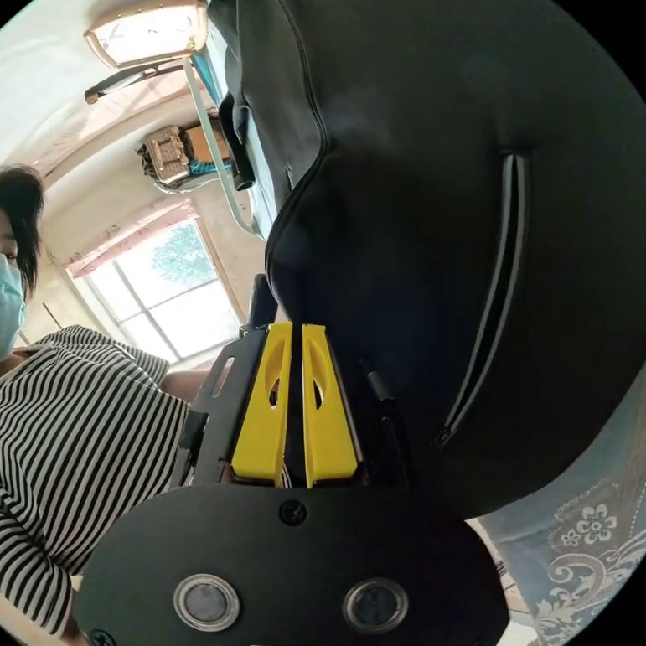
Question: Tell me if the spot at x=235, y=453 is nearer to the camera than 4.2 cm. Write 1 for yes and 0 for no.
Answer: 0

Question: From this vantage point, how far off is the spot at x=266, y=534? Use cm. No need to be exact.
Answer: It's roughly 4 cm from the lens.

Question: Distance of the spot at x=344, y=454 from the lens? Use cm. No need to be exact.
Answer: Roughly 6 cm from the viewpoint.

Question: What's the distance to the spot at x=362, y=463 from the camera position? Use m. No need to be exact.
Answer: The camera is 0.06 m from the spot at x=362, y=463.

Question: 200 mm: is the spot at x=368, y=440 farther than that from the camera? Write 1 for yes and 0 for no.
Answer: 0

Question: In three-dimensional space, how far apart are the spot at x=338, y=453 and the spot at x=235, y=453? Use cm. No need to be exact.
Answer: Roughly 3 cm.

